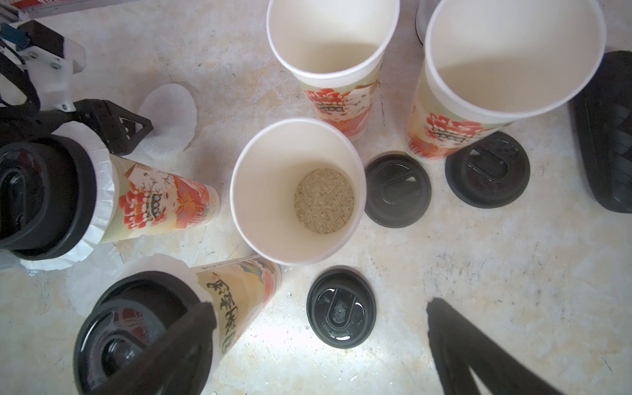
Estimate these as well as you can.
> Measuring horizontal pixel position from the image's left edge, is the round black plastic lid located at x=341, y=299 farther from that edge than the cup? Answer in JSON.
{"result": "no"}
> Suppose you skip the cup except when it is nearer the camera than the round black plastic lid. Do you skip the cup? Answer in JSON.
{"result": "no"}
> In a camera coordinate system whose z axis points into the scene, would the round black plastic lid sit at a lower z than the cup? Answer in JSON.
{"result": "no"}
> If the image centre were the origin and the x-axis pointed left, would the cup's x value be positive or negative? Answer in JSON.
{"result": "negative"}
